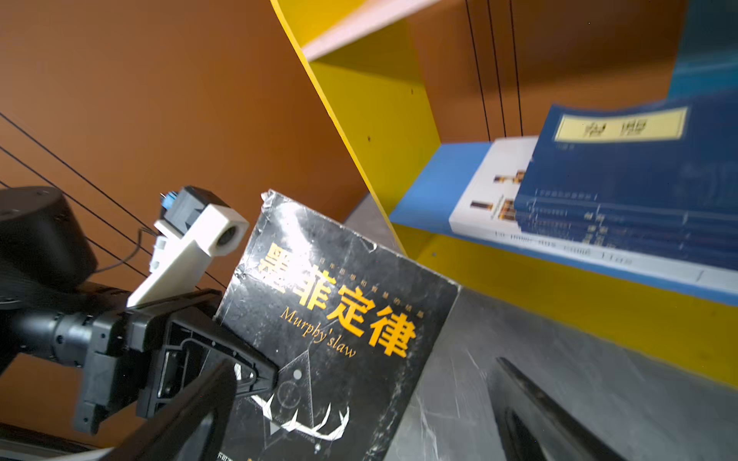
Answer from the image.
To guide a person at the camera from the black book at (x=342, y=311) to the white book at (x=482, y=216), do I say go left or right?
right
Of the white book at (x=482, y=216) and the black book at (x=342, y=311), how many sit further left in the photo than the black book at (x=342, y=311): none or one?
none
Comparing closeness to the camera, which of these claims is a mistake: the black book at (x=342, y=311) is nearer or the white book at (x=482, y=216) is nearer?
the white book is nearer
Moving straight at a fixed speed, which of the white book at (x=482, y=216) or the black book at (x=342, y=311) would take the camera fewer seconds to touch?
the black book
